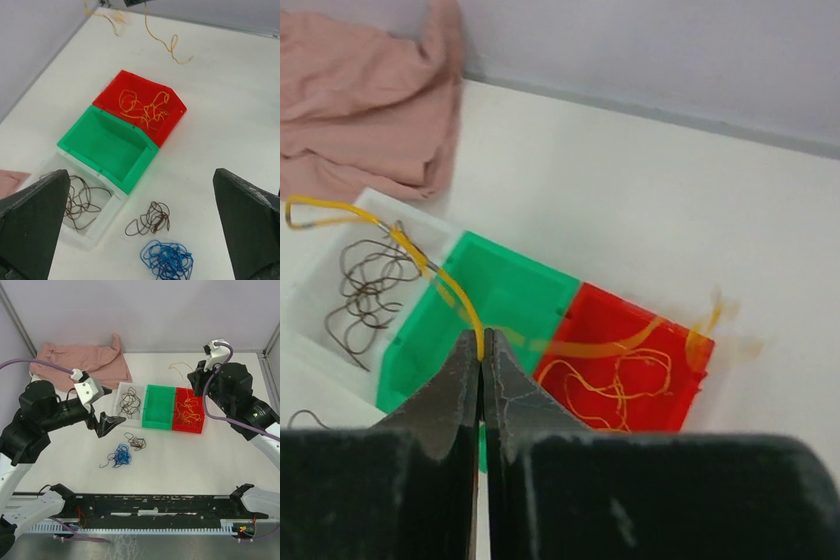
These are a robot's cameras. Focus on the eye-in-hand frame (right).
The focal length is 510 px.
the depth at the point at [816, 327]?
52.1 cm
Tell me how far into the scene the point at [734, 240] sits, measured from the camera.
56.2 cm
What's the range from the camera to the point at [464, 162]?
60.7 cm
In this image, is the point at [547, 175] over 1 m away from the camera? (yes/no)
no
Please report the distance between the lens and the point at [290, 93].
61.8 cm
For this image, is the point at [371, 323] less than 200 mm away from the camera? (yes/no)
no
